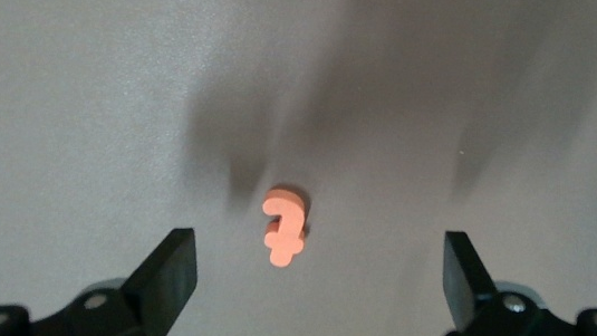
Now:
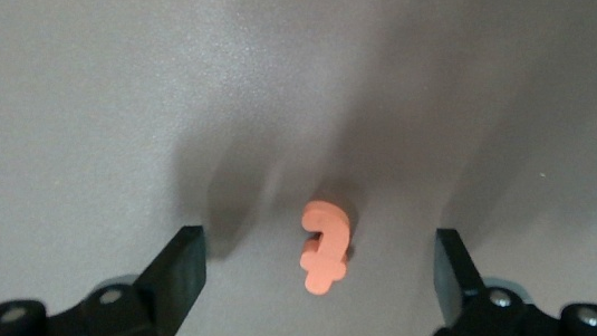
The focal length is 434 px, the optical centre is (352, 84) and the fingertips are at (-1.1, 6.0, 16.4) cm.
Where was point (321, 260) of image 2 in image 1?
[282, 238]
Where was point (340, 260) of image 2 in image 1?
[298, 237]
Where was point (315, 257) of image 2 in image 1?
[276, 236]
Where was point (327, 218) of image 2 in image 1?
[284, 203]
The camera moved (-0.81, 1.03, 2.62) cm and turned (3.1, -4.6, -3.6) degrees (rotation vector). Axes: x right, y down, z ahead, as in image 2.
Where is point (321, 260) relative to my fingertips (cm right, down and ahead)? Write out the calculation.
Match in image 1: (282, 238)
Lens distortion: small
Without the rotation = (282, 238) rotated by (-3.1, 4.6, 3.6) degrees = (306, 259)
Parallax in x = 306 - 321 = -15 px
Pixels from centre = 306 - 352 = -46 px
Depth = (focal length * move right - pixels from centre * move ahead) / parallax = (434 * (-0.81) - (-46) * 2.62) / (-15) = (-351.54 - (-120.52)) / (-15) = -231.02 / (-15) = 15.4 cm
Right of the camera = (x - centre x) * depth / focal length = (321 - 352) * 15.4 / 434 = -1.1 cm
Down from the camera = (y - centre y) * depth / focal length = (260 - 84) * 15.4 / 434 = 6.2 cm
From the fingertips = (right, down, depth) - fingertips = (-1.1, 6.2, 15.4) - (-1.1, 6.0, 16.4) = (0.0, 0.2, -1.0) cm
If I closed now, would that point be between the fingertips? yes
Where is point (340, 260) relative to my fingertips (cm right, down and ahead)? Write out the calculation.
Match in image 1: (298, 237)
Lens distortion: small
Without the rotation = (298, 237) rotated by (-3.1, 4.6, 3.6) degrees = (322, 260)
Parallax in x = 322 - 340 = -18 px
Pixels from centre = 322 - 352 = -30 px
Depth = (focal length * move right - pixels from centre * move ahead) / parallax = (434 * (-0.81) - (-30) * 2.62) / (-18) = (-351.54 - (-78.6)) / (-18) = -272.94 / (-18) = 15.2 cm
Right of the camera = (x - centre x) * depth / focal length = (340 - 352) * 15.2 / 434 = -0.4 cm
Down from the camera = (y - centre y) * depth / focal length = (260 - 84) * 15.2 / 434 = 6.2 cm
From the fingertips = (right, down, depth) - fingertips = (-0.4, 6.2, 15.2) - (-1.1, 6.0, 16.4) = (0.7, 0.2, -1.2) cm
If I closed now, would that point be between the fingertips? yes
